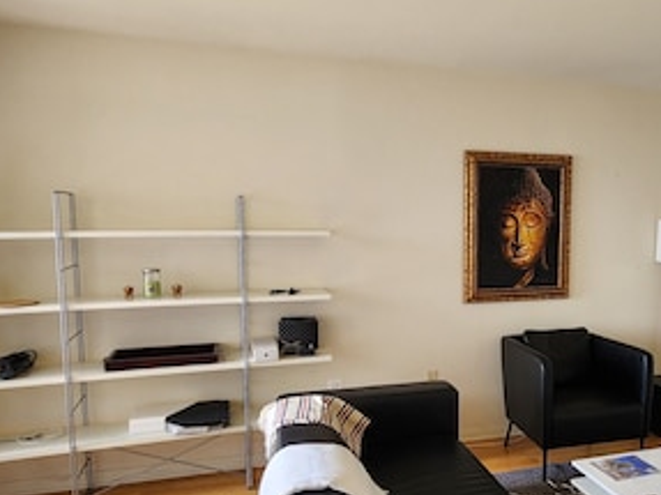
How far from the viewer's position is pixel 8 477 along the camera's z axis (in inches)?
140

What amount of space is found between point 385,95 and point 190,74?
109cm

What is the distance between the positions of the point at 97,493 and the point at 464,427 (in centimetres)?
218

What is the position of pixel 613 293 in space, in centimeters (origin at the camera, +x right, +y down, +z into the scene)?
(207, 33, 391)

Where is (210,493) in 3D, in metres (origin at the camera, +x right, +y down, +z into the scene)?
(-0.61, 1.37, 3.38)

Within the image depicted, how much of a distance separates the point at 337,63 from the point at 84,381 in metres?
2.21

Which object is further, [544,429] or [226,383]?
[226,383]

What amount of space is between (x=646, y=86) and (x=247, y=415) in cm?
332

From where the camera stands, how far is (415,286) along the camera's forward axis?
3.74 meters

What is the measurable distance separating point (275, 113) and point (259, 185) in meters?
0.42

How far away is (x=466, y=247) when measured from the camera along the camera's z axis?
3.75 metres

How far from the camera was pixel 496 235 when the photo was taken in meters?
3.78

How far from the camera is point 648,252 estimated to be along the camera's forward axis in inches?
154

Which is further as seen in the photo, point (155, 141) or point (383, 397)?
point (155, 141)

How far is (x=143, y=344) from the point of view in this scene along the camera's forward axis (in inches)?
140

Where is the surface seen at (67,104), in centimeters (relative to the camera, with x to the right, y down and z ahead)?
(-128, -72, 348)

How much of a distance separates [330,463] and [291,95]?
2287 millimetres

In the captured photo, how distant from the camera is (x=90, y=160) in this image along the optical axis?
138 inches

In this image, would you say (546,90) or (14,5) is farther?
(546,90)

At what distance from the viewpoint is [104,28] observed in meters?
3.38

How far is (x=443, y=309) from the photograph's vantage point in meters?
3.77
